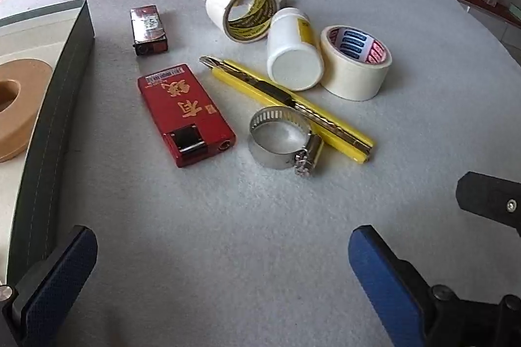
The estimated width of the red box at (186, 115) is 3.4 cm.
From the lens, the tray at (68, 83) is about 15.8 cm away.
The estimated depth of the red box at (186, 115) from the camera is 15.8 cm.
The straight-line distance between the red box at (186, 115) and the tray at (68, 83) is 7.4 cm.
